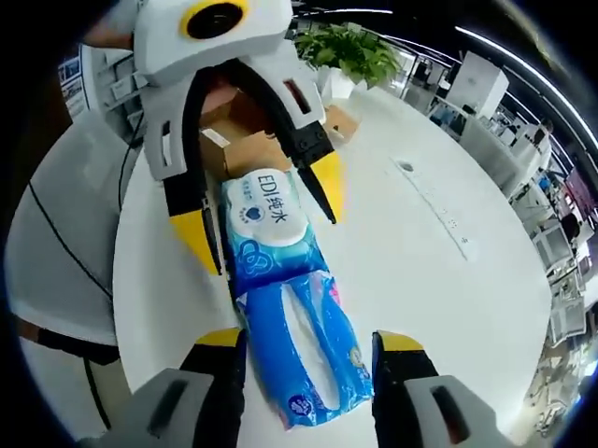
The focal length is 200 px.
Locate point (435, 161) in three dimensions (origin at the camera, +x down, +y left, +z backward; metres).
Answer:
(-0.235, -0.374, -0.458)

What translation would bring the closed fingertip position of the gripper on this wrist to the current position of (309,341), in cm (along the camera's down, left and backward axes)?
(2.1, 1.0, -0.9)

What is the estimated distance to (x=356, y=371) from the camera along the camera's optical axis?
0.421ft

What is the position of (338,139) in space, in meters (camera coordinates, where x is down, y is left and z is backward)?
(-0.231, -0.069, -0.404)

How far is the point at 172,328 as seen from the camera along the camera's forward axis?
169 mm

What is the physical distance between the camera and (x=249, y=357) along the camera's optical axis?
170 millimetres

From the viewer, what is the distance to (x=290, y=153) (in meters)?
0.12

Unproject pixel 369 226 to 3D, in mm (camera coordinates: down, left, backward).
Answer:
(-21, -90, -282)

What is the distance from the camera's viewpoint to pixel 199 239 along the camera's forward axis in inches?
3.97

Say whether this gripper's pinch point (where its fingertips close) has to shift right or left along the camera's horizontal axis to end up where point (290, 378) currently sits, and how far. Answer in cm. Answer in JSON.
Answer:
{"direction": "left", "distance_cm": 2.5}

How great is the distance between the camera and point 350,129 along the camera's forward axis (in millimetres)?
356

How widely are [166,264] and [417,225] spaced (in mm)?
386

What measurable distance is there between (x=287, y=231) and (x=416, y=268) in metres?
0.20

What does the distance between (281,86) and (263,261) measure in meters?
0.14

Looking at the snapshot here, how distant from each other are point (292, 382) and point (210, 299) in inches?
5.19

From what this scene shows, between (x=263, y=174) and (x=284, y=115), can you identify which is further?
(x=263, y=174)

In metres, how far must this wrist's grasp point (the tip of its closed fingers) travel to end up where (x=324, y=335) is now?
0.02

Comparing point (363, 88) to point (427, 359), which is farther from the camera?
point (363, 88)

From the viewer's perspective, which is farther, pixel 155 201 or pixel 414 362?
pixel 155 201

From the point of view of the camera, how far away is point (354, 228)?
0.907 feet

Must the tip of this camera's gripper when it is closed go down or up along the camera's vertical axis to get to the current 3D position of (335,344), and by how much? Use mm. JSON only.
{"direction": "down", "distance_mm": 26}

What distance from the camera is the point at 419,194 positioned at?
0.35 m

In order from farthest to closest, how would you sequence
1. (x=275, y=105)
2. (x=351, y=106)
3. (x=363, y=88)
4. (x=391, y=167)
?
(x=363, y=88)
(x=351, y=106)
(x=391, y=167)
(x=275, y=105)

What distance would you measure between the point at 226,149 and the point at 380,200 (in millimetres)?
252

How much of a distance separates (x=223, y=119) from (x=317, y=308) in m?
0.50

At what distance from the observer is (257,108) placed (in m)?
0.34

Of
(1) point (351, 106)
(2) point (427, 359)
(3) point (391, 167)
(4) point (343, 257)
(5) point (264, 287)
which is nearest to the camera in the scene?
(2) point (427, 359)
